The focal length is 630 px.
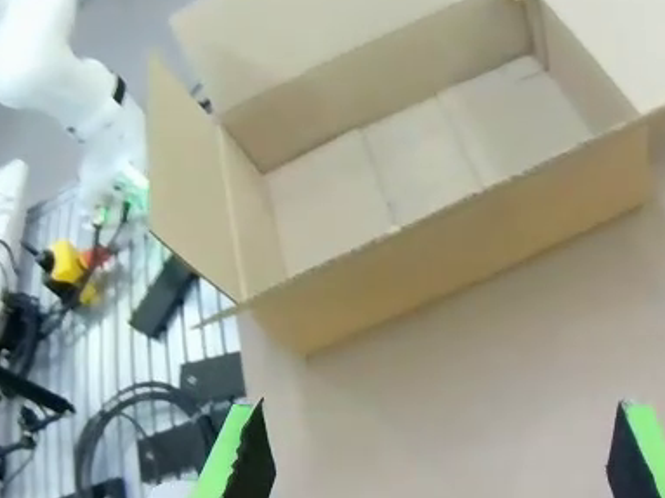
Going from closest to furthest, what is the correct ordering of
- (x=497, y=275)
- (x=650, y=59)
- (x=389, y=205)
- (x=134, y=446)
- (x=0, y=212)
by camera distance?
(x=650, y=59) < (x=497, y=275) < (x=389, y=205) < (x=134, y=446) < (x=0, y=212)

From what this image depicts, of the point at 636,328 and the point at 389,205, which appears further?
the point at 389,205

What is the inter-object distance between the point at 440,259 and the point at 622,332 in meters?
0.161

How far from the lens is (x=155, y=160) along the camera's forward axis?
0.472 metres

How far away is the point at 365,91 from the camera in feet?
2.185

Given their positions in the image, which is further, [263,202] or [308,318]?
[263,202]

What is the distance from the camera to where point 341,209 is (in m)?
0.649

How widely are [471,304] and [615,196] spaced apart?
0.156m

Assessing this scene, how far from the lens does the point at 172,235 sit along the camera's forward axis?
44.6 centimetres

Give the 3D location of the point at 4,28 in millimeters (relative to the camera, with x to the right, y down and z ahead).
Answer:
(-439, -283, 716)

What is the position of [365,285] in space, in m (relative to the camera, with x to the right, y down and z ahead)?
(0.026, 0.029, 0.504)

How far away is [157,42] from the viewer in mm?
2835

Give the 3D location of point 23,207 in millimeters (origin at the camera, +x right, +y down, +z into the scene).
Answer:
(-603, -77, 1123)

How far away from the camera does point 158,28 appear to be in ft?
9.598

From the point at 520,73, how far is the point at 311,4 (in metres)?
0.241

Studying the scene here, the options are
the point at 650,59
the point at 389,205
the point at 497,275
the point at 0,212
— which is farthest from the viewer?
the point at 0,212

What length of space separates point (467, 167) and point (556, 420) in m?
0.272

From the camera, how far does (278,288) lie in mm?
484

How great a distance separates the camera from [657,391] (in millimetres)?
429

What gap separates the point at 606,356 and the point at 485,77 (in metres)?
0.353

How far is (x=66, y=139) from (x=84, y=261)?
2112 mm

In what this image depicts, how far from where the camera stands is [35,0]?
74.6 centimetres
